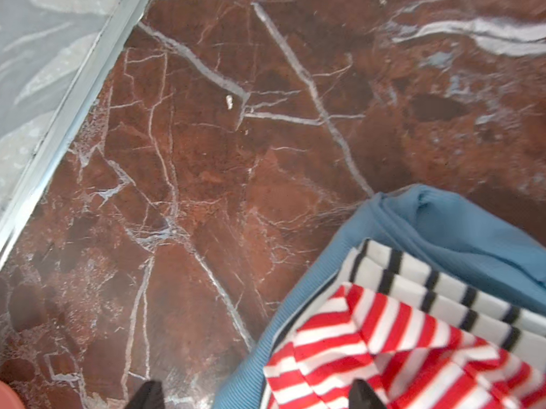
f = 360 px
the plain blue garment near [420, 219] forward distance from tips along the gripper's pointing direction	9.4 cm
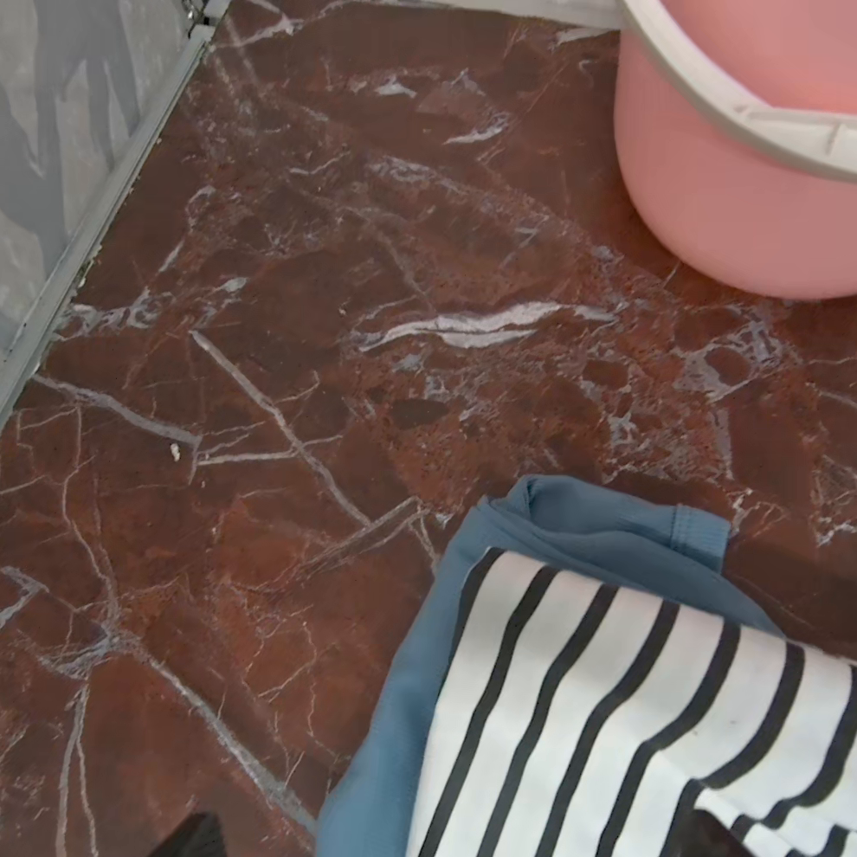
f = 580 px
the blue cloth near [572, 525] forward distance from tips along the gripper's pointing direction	15.0 cm
